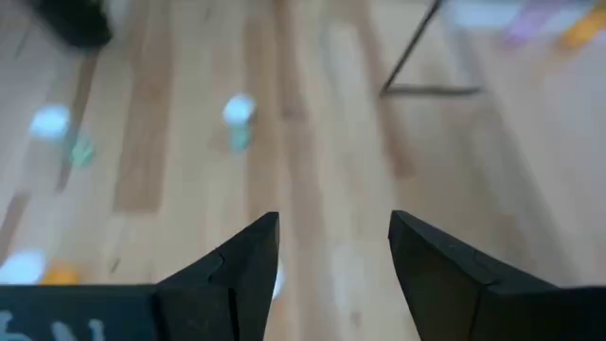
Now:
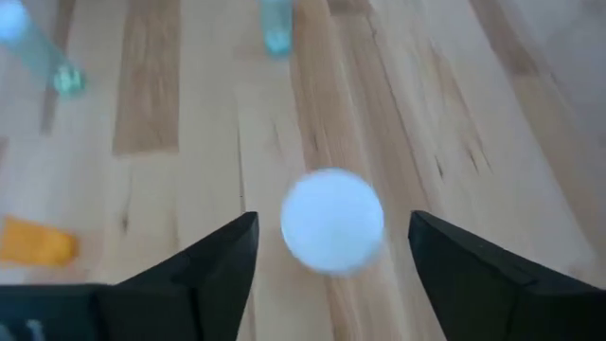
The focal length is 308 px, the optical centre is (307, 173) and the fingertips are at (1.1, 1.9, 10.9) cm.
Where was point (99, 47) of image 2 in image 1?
[107, 127]
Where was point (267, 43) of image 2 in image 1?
[231, 139]
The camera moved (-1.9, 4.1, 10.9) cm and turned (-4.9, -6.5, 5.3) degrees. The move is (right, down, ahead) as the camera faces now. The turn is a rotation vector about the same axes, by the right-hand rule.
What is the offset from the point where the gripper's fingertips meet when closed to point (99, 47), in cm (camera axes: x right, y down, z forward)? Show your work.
In image 1: (107, 127)
Lens distortion: small
With the camera's turn undone = (107, 127) rotated by (4.9, 6.5, -5.3) degrees = (147, 120)
Shift in y = 120 − 47 = 73 px
Pixels from centre = 120 − 173 = -53 px
Depth = (focal length × move down − pixels from centre × move ahead) / shift = (308 × 4.1 − (-53) × 10.9) / 73 = (1262.8 − (-577.7)) / 73 = 1840.5 / 73 = 25.2 cm
Right of the camera ≈ -17.2 cm
Down from the camera ≈ -10.4 cm
Offset = (right, down, depth) − fingertips = (-17.2, -10.4, 25.2) − (1.1, 1.9, 10.9) = (-18.3, -12.3, 14.3) cm
Between the fingers? no
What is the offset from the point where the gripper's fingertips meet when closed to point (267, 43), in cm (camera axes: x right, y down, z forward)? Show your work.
In image 1: (231, 139)
Lens distortion: small
With the camera's turn undone = (231, 139) rotated by (4.9, 6.5, -5.3) degrees = (263, 119)
Shift in y = 119 − 43 = 76 px
Pixels from centre = 119 − 173 = -54 px
Depth = (focal length × move down − pixels from centre × move ahead) / shift = (308 × 4.1 − (-54) × 10.9) / 76 = (1262.8 − (-588.6)) / 76 = 1851.4 / 76 = 24.4 cm
Right of the camera = (x − centre x) × depth / focal length = (267 − 307) × 24.4 / 308 = -3.2 cm
Down from the camera = (y − centre y) × depth / focal length = (43 − 173) × 24.4 / 308 = -10.3 cm
Offset = (right, down, depth) − fingertips = (-3.2, -10.3, 24.4) − (1.1, 1.9, 10.9) = (-4.3, -12.2, 13.5) cm
Between the fingers? no
